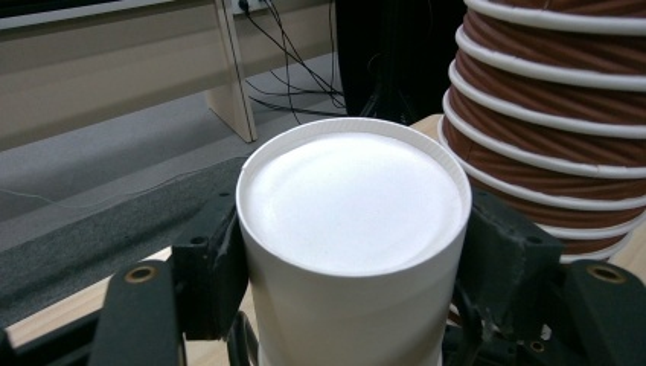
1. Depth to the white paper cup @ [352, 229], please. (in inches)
The white paper cup @ [352, 229] sits about 3.1 in away.
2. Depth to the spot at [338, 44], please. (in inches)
The spot at [338, 44] sits about 49.2 in away.
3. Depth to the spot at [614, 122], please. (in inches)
The spot at [614, 122] sits about 3.8 in away.
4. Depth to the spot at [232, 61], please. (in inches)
The spot at [232, 61] sits about 54.7 in away.
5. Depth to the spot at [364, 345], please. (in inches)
The spot at [364, 345] sits about 3.0 in away.
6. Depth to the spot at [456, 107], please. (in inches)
The spot at [456, 107] sits about 5.3 in away.
